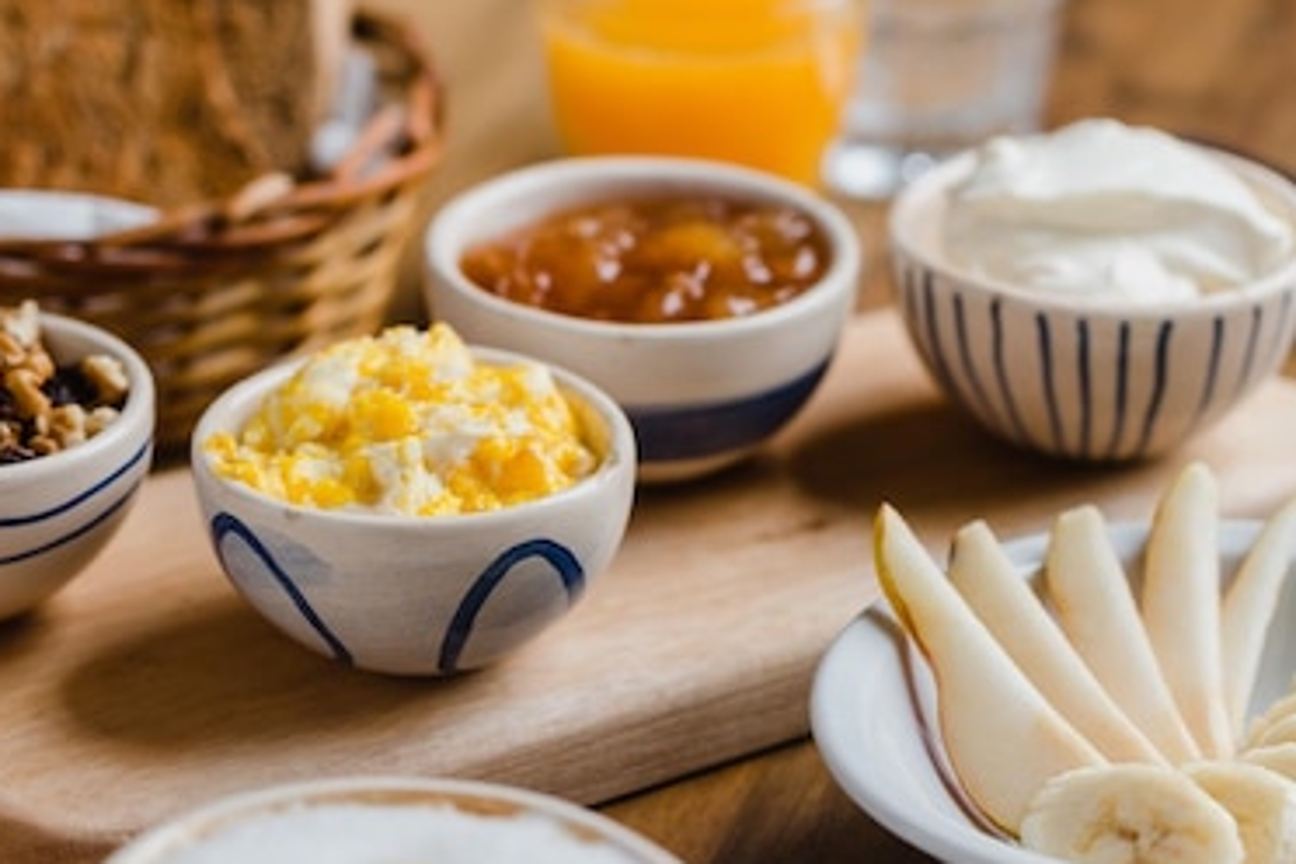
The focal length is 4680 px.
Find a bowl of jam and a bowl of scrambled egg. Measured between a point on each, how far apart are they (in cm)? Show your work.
Bowl of jam: at (656, 290), depth: about 98.8 cm
Bowl of scrambled egg: at (412, 496), depth: about 88.0 cm
Difference across the image: about 6.6 cm
Depth difference = 98.8 - 88.0 = 10.8 cm
Total distance = sqrt(difference across the image^2 + depth difference^2) = sqrt(6.6^2 + 10.8^2) = 12.7 cm
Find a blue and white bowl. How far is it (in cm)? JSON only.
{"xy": [416, 559], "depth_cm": 87.9}
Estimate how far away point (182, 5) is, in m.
1.132
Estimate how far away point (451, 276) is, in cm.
98.5
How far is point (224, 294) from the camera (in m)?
0.996
